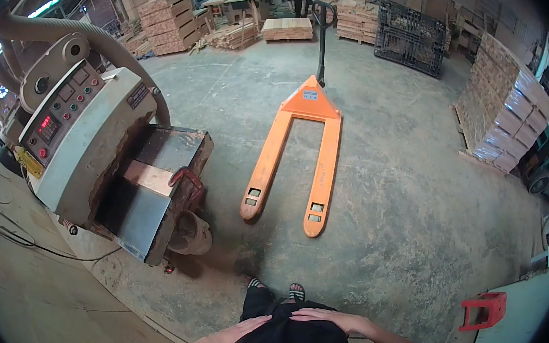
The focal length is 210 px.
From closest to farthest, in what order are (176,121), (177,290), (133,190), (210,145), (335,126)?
(133,190), (210,145), (177,290), (335,126), (176,121)

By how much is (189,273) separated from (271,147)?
1396 mm

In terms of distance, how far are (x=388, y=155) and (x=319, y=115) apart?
0.858 meters

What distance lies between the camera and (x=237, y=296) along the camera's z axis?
1381mm

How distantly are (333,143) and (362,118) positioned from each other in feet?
2.236

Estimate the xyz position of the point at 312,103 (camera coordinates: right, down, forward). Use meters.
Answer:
(0.404, -0.715, 2.051)

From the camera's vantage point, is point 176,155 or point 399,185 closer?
point 176,155

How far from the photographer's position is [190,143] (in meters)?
0.930

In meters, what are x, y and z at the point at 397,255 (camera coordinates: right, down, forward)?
(1.048, 0.721, 1.405)

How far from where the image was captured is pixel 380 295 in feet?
4.149

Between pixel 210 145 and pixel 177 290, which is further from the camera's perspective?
pixel 177 290

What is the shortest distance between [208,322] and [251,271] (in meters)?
0.603

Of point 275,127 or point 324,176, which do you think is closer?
point 324,176

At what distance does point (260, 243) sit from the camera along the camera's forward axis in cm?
156.4

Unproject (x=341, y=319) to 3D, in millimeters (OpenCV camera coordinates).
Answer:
(171, 372, 395)

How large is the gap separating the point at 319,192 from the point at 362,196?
425mm

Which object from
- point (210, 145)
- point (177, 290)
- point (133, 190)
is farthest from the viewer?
point (177, 290)

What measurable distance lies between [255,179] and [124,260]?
1653 mm

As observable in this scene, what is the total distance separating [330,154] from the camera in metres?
1.832

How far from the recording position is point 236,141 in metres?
2.207

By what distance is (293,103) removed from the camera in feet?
6.977

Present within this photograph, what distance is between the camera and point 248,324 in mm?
439

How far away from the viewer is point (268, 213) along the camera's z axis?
1708mm
